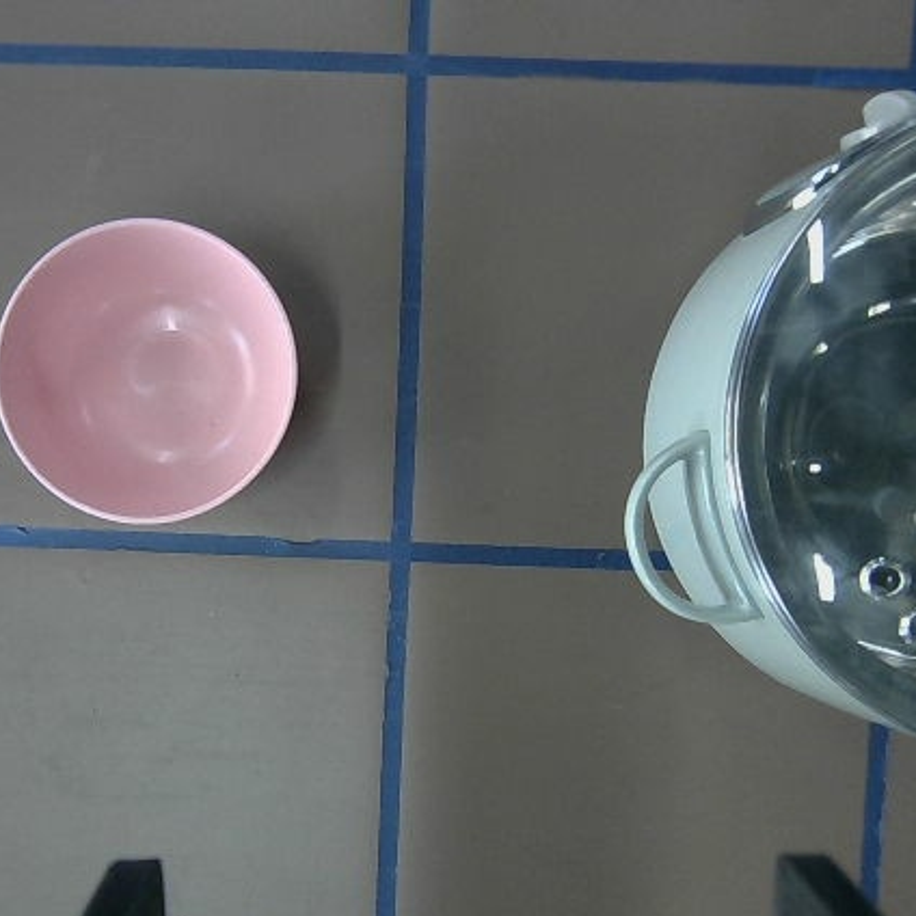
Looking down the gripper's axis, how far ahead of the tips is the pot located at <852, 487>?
28.7 centimetres.
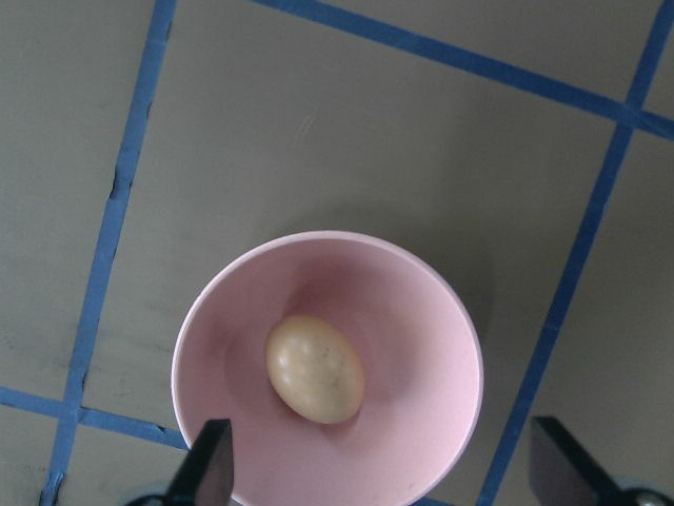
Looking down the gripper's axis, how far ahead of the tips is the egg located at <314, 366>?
7.8 centimetres.
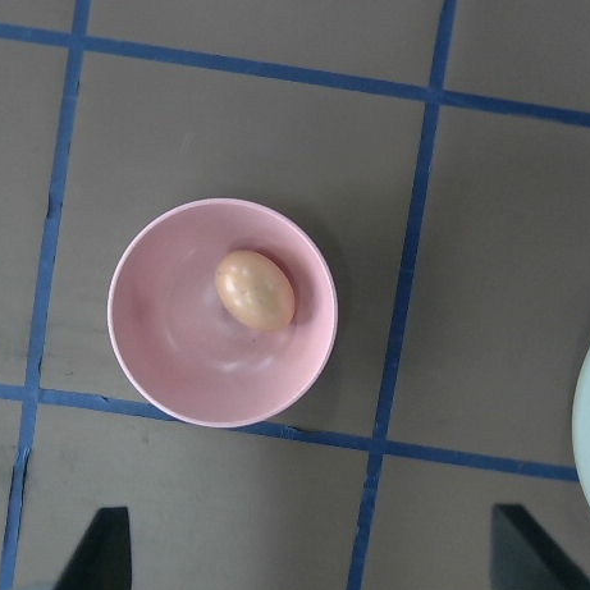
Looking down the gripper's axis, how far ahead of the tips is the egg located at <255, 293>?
22.2 centimetres.
